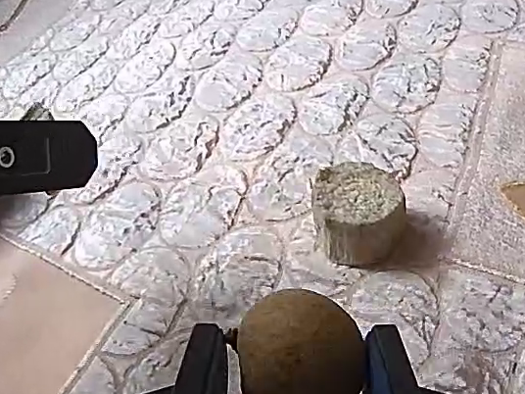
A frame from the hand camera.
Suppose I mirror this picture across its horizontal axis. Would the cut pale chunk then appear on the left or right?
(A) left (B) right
(B)
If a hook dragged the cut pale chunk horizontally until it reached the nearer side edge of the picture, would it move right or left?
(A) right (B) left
(A)
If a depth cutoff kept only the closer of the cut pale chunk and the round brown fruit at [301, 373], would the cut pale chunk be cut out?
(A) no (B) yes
(B)
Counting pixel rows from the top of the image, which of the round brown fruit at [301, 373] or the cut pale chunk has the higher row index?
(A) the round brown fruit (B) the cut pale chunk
(A)
